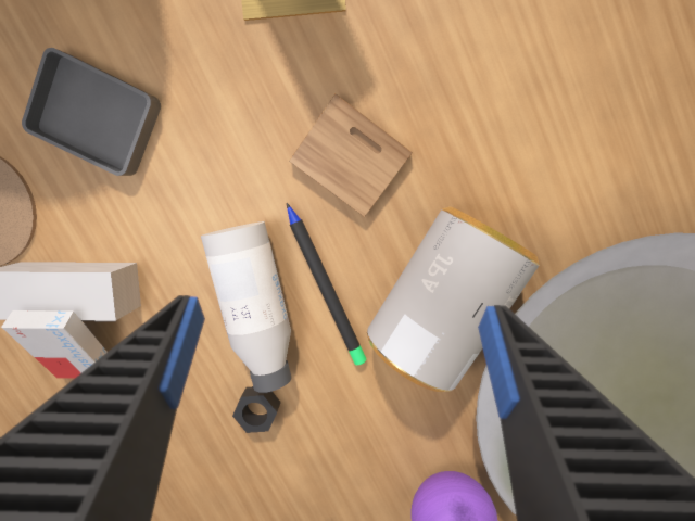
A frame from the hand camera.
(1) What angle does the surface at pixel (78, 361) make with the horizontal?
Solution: 36°
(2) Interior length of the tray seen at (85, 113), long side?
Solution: 0.076 m
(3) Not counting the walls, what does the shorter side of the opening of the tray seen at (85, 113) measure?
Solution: 0.058 m
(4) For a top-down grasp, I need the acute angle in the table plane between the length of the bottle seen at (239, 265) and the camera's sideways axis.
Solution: 78°
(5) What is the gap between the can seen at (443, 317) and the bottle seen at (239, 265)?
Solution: 0.059 m
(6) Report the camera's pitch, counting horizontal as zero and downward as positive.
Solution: 79°
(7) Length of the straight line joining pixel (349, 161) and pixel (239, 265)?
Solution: 0.108 m
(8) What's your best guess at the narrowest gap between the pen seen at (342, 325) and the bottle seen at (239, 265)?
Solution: 0.018 m
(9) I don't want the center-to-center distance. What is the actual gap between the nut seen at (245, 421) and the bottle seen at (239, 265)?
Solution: 0.012 m
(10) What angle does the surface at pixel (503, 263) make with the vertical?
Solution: 83°
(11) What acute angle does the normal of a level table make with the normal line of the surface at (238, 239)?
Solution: 22°
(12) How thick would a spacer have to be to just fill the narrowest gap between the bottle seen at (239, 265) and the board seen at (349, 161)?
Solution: 0.046 m
